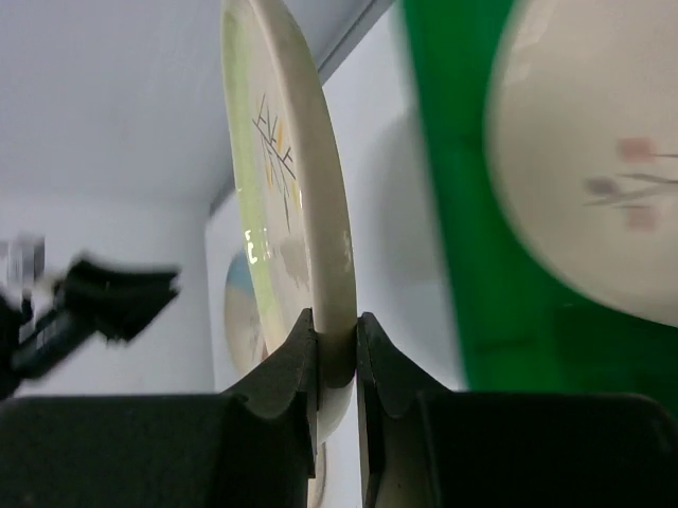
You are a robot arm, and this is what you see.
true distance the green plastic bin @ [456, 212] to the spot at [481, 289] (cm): 4.6
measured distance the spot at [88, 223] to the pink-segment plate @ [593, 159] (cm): 99.5
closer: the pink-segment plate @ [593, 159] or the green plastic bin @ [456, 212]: pink-segment plate
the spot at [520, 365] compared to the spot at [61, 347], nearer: spot at [520, 365]
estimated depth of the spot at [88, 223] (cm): 91.6
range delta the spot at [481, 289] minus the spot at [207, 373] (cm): -73.5
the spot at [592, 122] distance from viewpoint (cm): 20.7
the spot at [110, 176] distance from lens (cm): 74.5
